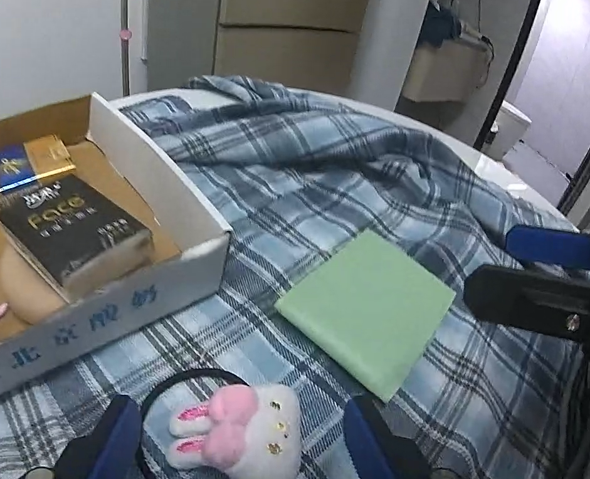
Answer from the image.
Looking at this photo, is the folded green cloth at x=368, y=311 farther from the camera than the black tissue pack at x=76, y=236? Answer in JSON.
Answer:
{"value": true}
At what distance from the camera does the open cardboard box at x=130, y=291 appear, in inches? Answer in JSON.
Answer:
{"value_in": 5.5}
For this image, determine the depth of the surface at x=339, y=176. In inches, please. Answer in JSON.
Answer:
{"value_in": 11.6}
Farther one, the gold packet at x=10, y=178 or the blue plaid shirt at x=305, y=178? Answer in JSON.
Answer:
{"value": "blue plaid shirt"}
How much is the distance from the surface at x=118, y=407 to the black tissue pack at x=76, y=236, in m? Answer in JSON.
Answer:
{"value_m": 0.082}
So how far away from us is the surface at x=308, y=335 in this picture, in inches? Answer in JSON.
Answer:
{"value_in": 6.9}
